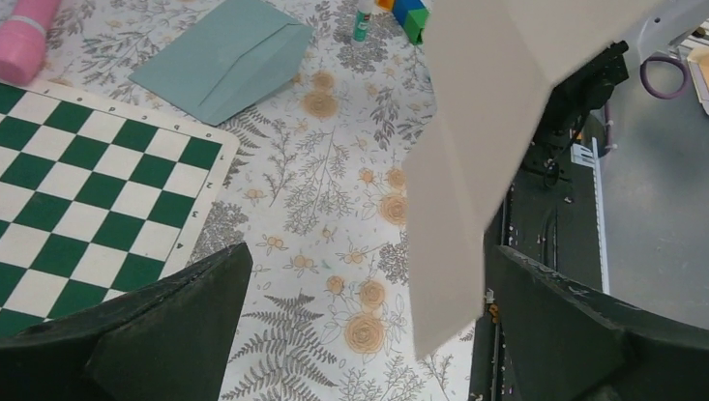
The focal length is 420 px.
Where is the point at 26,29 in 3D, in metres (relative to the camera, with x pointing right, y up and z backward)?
(-0.360, 0.188, -0.471)

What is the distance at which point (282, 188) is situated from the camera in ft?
1.550

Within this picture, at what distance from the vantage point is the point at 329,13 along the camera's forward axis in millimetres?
622

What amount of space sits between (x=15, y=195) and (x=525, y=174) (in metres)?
0.571

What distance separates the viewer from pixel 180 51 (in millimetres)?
540

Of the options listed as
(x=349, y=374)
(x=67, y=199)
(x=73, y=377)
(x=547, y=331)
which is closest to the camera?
(x=73, y=377)

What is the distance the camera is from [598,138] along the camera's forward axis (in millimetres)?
590

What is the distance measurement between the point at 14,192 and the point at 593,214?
653 millimetres

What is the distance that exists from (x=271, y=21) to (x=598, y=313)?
0.604m

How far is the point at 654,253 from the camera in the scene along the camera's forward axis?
20.07 inches

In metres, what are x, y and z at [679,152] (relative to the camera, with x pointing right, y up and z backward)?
(0.496, 0.074, -0.607)

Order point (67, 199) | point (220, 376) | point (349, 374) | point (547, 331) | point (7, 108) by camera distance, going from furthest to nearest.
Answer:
point (7, 108), point (67, 199), point (349, 374), point (220, 376), point (547, 331)

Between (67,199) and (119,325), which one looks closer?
(119,325)

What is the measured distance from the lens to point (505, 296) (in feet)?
0.426

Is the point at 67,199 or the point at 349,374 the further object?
the point at 67,199

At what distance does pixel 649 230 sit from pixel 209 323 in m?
0.594

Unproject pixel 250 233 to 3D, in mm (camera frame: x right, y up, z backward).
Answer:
(-109, -35, -442)

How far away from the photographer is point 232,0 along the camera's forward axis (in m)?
0.600

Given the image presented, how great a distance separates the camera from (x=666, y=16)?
16.89 inches

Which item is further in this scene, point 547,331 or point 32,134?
point 32,134

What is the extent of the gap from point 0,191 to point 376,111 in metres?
0.413

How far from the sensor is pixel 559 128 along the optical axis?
55.0 cm

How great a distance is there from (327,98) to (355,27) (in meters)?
0.134
